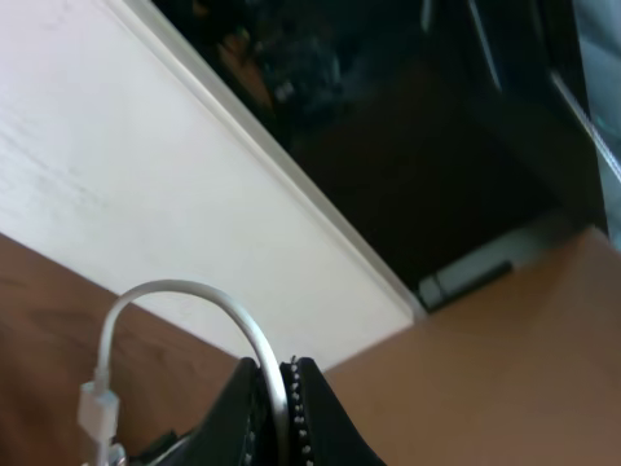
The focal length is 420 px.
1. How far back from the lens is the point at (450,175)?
0.836 m.
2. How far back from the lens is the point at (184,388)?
0.736 m.
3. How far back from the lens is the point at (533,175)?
0.876 m.
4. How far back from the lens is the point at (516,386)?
0.801 m.
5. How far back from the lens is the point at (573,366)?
0.768 m.
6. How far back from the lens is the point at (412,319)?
0.985 m.
